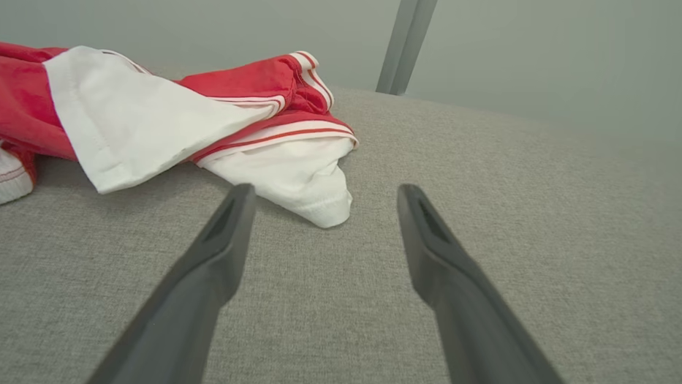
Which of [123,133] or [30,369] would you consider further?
[123,133]

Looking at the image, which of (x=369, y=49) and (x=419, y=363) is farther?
(x=369, y=49)

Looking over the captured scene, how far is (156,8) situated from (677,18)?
102.7 centimetres

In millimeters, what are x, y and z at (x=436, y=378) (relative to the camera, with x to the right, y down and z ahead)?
(45, 89, 178)

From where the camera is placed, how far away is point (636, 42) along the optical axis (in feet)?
2.527

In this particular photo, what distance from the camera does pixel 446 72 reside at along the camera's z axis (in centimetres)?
76.5

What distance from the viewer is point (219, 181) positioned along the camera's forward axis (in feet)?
0.786

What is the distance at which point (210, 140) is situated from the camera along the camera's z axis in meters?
0.218

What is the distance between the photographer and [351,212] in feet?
0.801

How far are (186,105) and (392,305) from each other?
177 millimetres

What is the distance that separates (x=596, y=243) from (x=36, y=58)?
412 mm

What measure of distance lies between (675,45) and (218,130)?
1.005 m

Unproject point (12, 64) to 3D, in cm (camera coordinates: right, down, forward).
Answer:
(-19.6, -7.6, 19.1)

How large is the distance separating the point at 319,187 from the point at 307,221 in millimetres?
23

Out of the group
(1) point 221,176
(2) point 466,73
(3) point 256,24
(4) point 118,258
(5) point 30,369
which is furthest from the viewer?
(2) point 466,73

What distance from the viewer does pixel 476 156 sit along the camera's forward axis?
1.101ft

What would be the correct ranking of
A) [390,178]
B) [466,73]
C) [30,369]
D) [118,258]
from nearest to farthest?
[30,369] → [118,258] → [390,178] → [466,73]

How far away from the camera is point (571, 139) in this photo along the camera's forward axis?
412mm

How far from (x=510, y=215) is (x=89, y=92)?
0.302m

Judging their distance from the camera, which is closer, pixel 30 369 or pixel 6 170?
pixel 30 369

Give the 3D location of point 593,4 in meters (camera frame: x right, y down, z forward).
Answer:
(0.497, -0.368, 0.706)

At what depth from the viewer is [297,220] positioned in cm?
22.9

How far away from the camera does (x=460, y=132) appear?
36.7 centimetres
